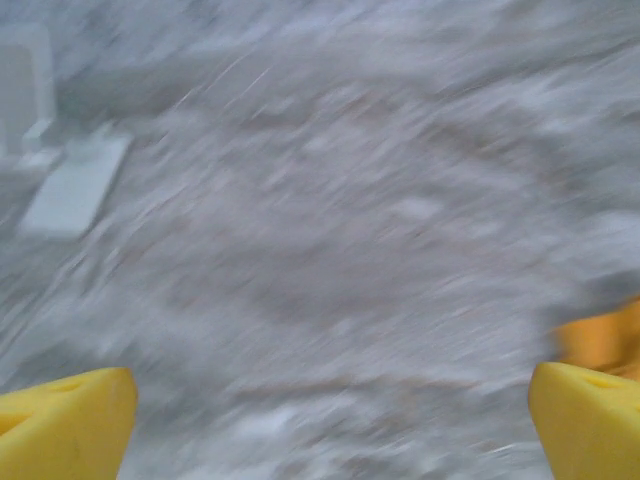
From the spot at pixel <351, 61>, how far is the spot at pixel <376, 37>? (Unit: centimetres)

4.6 cm

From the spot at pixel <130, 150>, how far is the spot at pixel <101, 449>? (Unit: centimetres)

35.9 cm

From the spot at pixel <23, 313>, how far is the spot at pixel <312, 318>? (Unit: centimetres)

23.3 cm

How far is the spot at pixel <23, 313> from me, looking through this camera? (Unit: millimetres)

310 mm

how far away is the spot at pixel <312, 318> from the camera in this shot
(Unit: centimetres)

28.3 cm

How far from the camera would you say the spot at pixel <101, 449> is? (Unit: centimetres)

8.1 cm

